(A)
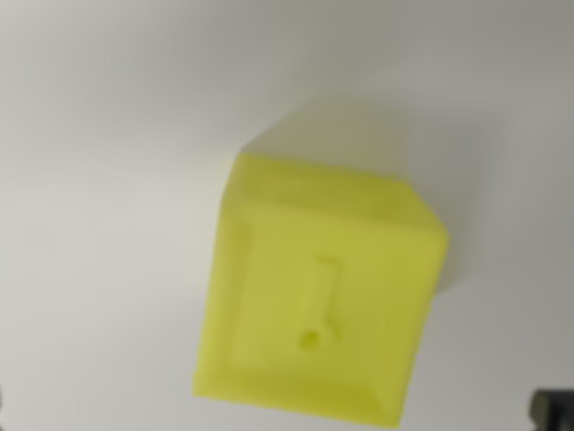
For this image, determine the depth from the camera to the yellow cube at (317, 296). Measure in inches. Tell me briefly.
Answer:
Roughly 6.4 in.
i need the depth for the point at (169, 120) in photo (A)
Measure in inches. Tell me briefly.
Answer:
The point at (169, 120) in photo (A) sits about 7.9 in away.
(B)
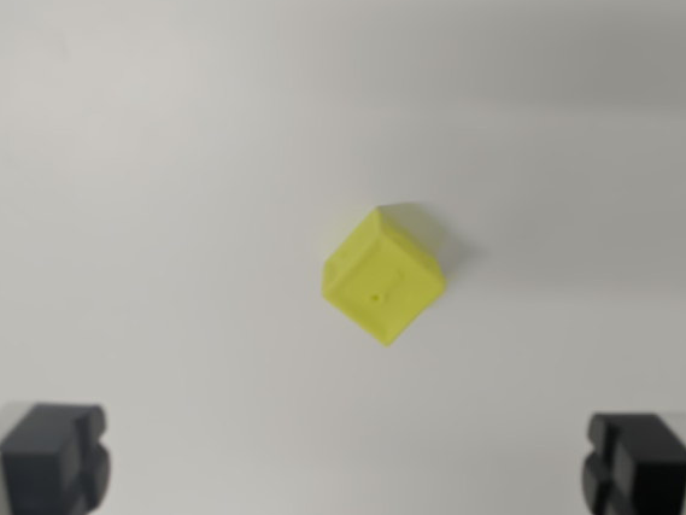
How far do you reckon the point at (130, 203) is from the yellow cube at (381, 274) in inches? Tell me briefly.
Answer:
About 6.7 in, straight-line.
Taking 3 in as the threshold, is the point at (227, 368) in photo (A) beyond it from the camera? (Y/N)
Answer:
Y.
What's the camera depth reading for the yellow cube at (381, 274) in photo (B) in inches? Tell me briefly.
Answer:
Close to 14.0 in.
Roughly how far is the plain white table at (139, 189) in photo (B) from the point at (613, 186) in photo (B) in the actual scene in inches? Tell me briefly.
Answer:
Looks like 12.0 in.
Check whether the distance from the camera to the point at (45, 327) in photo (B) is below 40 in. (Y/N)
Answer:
Y.
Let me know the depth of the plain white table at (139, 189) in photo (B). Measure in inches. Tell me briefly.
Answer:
Roughly 15.4 in.
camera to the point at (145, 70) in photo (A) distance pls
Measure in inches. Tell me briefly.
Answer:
Approximately 7.8 in.
